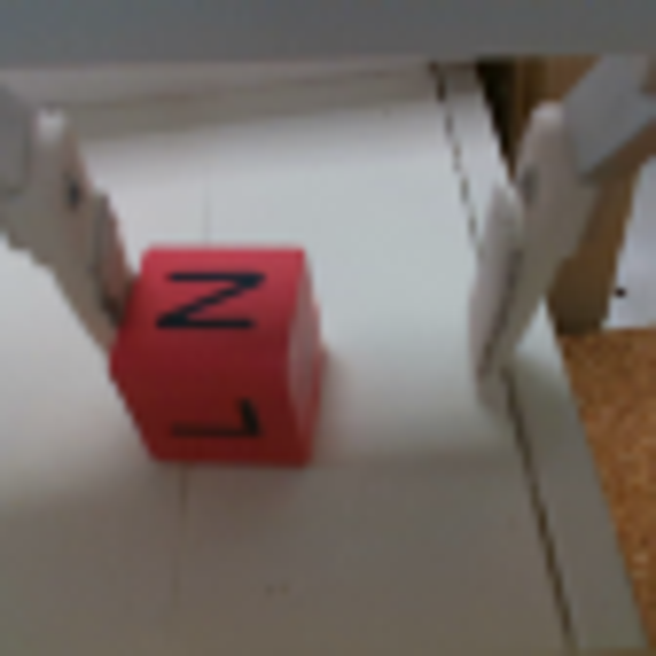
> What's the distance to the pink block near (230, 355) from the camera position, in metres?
0.158 metres
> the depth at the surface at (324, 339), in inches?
7.9 inches
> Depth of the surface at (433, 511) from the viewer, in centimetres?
17.0 centimetres
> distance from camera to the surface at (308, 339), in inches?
7.0 inches
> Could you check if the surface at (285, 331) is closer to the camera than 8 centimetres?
no
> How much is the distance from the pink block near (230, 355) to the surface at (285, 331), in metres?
0.012 metres
